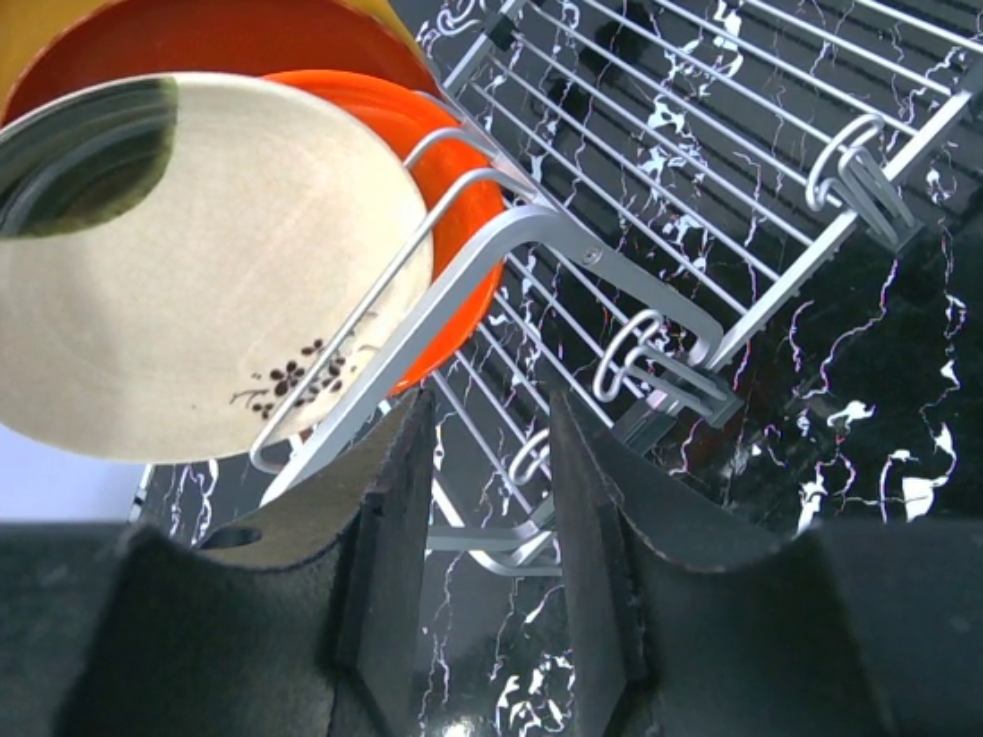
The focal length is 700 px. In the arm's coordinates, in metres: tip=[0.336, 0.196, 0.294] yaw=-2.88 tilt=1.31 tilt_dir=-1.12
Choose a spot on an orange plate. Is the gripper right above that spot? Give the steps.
Orange plate: pixel (233, 25)
Spot straight below the gripper: (815, 514)
Error right in the image: about -0.093 m
Error up in the image: about 0.143 m
Image right, in the arm's axes = (cos(yaw), sin(yaw)) = (cos(-2.88), sin(-2.88)) = (-0.966, -0.259)
Image up, in the arm's axes = (-sin(yaw), cos(yaw)) = (0.259, -0.966)
Move = error right * image right + error up * image up = -0.093 * (-0.966, -0.259) + 0.143 * (0.259, -0.966) = (0.127, -0.114) m
Goal = tip + move = (0.336, 0.196) + (0.127, -0.114) = (0.463, 0.082) m
Length of the move = sqrt(0.127^2 + (-0.114)^2) = 0.171 m
Lined up (within 0.02 m)? 0.171 >= 0.02, so no
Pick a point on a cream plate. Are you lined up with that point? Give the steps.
Cream plate: pixel (165, 240)
Spot straight below the gripper: (815, 514)
Error right in the image: about -0.111 m
Error up in the image: about 0.066 m
Image right, in the arm's axes = (cos(yaw), sin(yaw)) = (cos(-2.88), sin(-2.88)) = (-0.966, -0.259)
Image up, in the arm's axes = (-sin(yaw), cos(yaw)) = (0.259, -0.966)
Move = error right * image right + error up * image up = -0.111 * (-0.966, -0.259) + 0.066 * (0.259, -0.966) = (0.124, -0.035) m
Goal = tip + move = (0.336, 0.196) + (0.124, -0.035) = (0.460, 0.161) m
Length of the move = sqrt(0.124^2 + (-0.035)^2) = 0.129 m
Lined up (within 0.02 m)? 0.129 >= 0.02, so no
